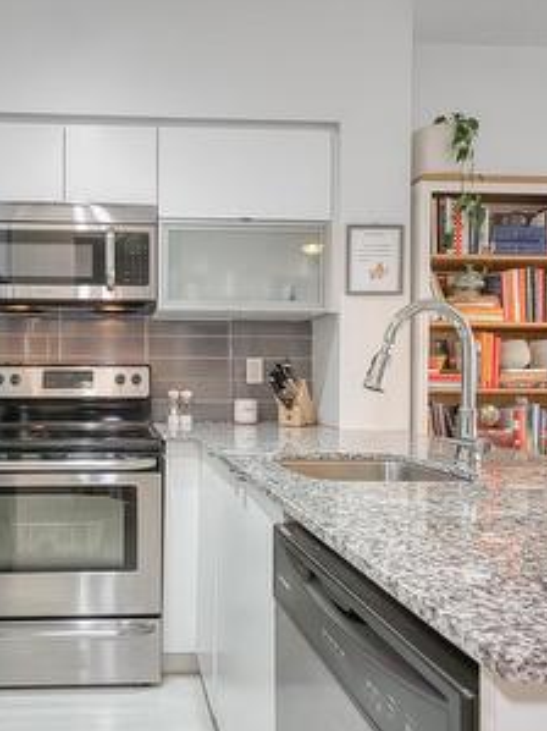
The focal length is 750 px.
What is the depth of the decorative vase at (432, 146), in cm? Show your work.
Opposite edges: (434, 123), (434, 173)
Physical span ≈ 20.0 cm
Span in the image = 173 - 123 = 50 px
Distance = focal length · physical span / span in the image = 750 · 20.0 / 50 = 300.0 cm
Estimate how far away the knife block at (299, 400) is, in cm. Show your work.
Opposite edges: (297, 378), (297, 427)
Physical span ≈ 20.7 cm
Span in the image = 427 - 378 = 49 px
Distance = focal length · physical span / span in the image = 750 · 20.7 / 49 = 316.8 cm
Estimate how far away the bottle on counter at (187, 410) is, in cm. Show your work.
Opposite edges: (186, 389), (185, 431)
Physical span ≈ 18.1 cm
Span in the image = √((186 - 185)² + (431 - 389)²) = 42 px
Distance = focal length · physical span / span in the image = 750 · 18.1 / 42 = 323.2 cm
